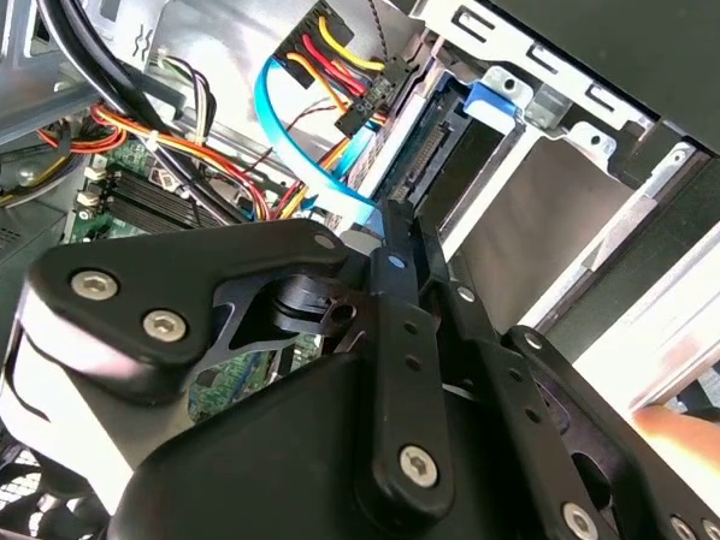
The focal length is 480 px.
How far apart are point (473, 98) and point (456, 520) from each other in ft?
0.410

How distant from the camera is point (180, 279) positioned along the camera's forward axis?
8.1cm

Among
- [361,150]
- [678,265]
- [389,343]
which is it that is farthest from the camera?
[361,150]

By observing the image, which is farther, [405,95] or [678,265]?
[405,95]

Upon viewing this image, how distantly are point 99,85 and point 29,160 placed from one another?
0.161 m

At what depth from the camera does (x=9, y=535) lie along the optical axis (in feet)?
0.994

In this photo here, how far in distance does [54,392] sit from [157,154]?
19.3 cm

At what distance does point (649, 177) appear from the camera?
0.153 meters

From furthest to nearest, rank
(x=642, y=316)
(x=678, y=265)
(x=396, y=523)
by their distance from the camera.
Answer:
(x=642, y=316), (x=678, y=265), (x=396, y=523)

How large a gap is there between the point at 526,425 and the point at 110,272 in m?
0.073

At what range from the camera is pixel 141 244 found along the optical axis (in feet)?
0.276

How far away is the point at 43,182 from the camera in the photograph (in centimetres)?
31.1

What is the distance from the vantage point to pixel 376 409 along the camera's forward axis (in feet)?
0.235

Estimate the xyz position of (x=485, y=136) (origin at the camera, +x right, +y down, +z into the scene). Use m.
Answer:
(0.044, -0.046, 0.164)

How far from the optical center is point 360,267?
12.1 centimetres

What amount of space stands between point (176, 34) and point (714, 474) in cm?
50.6

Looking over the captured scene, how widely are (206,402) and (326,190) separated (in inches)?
12.86

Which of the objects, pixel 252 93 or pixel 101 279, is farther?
pixel 252 93

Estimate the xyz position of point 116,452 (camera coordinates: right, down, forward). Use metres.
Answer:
(-0.033, 0.025, 0.064)

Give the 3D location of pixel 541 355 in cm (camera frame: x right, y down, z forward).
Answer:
(4.3, 2.0, 11.3)

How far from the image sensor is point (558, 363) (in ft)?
0.367

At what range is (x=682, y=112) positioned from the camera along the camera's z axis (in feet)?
0.449

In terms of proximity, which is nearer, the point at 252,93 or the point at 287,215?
the point at 287,215
